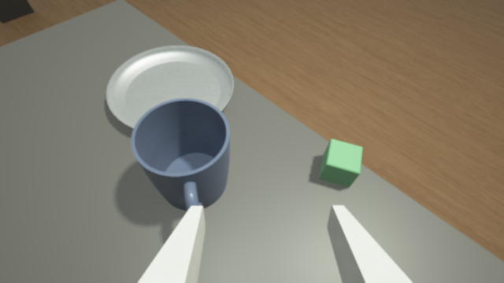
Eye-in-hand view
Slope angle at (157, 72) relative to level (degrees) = 0
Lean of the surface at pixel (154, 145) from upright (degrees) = 3
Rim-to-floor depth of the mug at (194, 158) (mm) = 81
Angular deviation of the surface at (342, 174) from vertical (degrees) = 0
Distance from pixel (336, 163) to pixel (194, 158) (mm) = 153
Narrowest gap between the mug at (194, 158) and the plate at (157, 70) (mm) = 17
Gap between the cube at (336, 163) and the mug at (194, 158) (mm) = 97
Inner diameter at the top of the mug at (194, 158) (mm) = 74
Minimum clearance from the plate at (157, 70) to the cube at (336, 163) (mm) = 128
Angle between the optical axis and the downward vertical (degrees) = 35
